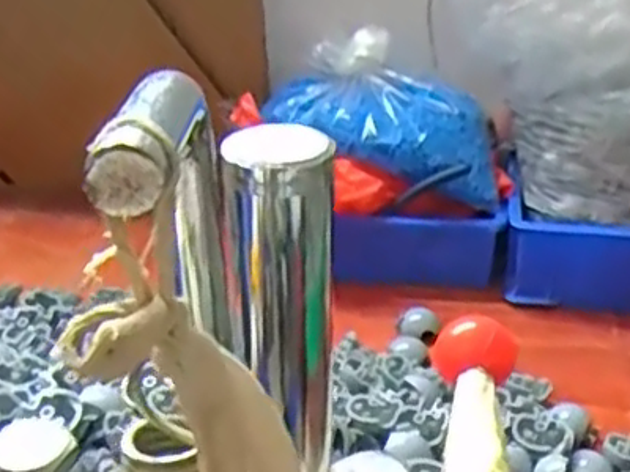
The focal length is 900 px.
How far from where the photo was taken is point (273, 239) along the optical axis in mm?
248

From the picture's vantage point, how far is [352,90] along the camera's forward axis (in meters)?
0.885

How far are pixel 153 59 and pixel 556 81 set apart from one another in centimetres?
104.6

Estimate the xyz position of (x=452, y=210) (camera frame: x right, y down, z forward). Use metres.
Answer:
(0.135, -0.026, 0.881)

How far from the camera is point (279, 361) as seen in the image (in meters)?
0.265

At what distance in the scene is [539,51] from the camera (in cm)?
82.1

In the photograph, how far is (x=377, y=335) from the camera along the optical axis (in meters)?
0.780

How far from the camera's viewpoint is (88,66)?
1.685 metres

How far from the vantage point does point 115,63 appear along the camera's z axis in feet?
5.615

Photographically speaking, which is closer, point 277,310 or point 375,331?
point 277,310

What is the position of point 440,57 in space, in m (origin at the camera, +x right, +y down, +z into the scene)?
(0.134, -0.191, 0.957)

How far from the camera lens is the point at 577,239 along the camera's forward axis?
81.7cm

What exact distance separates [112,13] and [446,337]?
137.4 centimetres

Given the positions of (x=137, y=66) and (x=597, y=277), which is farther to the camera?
(x=137, y=66)

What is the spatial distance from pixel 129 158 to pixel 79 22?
62.71 inches

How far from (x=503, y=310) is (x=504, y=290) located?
2.7 cm

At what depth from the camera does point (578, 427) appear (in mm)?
663

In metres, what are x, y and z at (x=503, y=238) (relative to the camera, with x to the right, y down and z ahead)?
(0.180, 0.002, 0.855)

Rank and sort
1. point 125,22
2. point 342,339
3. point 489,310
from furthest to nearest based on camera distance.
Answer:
point 125,22 → point 489,310 → point 342,339

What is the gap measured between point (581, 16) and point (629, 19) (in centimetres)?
4.1

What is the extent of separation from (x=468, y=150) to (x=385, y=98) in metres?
0.096

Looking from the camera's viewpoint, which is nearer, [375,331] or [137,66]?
[375,331]

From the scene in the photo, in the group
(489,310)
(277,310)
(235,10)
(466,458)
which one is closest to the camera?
(277,310)
